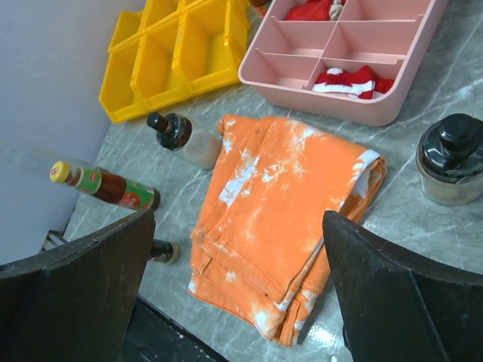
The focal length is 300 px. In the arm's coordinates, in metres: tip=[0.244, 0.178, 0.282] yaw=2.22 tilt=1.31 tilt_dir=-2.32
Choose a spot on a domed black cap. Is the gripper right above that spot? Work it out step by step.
Domed black cap: at (451, 162)
Spot straight below the gripper: (361, 265)
Offset right in the picture ≈ 0.108 m
Offset up in the picture ≈ 0.070 m
Picture right, in the arm's axes = (cos(yaw), sin(yaw)) = (cos(2.22), sin(2.22)) = (-0.605, 0.797)
Picture up, in the arm's axes = (-sin(yaw), cos(yaw)) = (-0.797, -0.605)
Move = offset right * picture right + offset up * picture up = 0.108 * (-0.605, 0.797) + 0.070 * (-0.797, -0.605) = (-0.121, 0.044) m
Target = tip + move = (0.244, 0.178) + (-0.121, 0.044) = (0.123, 0.222) m
Distance to move = sqrt((-0.121)^2 + 0.044^2) = 0.129 m
Lined up (within 0.02 m)? 0.129 >= 0.02, so no
